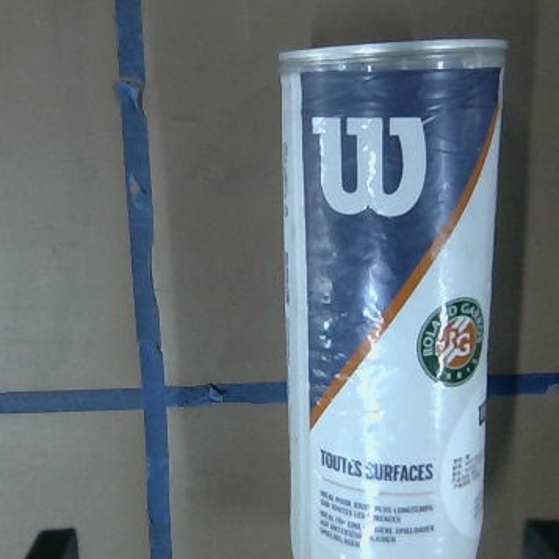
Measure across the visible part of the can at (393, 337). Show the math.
Real size ≈ 6.8 cm
Opposite edges: (287, 337), (486, 337)
Size in the image = 486 − 287 = 199 px
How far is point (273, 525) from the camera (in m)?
0.34
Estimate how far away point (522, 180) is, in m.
0.30
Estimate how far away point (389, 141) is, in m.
0.22
